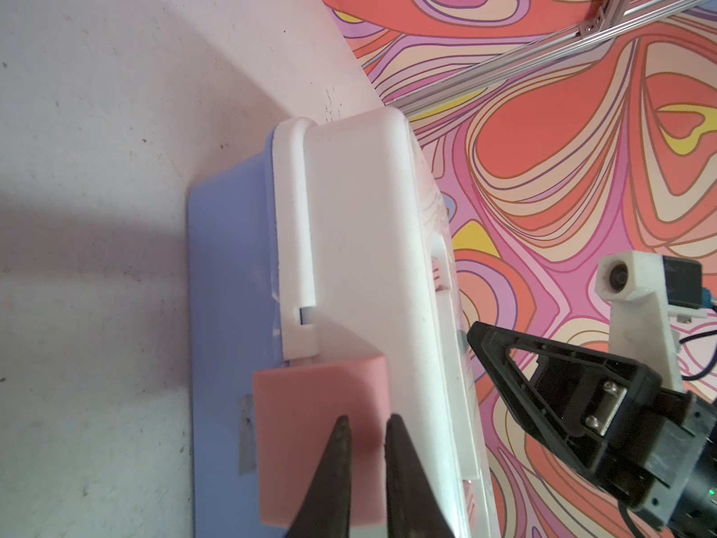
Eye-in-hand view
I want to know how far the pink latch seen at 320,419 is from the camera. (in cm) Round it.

~10cm

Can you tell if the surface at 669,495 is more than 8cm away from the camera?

yes

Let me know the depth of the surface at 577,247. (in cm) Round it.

~57cm

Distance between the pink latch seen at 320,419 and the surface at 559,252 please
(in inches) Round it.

~25in

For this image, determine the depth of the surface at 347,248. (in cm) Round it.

~12cm

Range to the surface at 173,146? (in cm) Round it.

~17cm

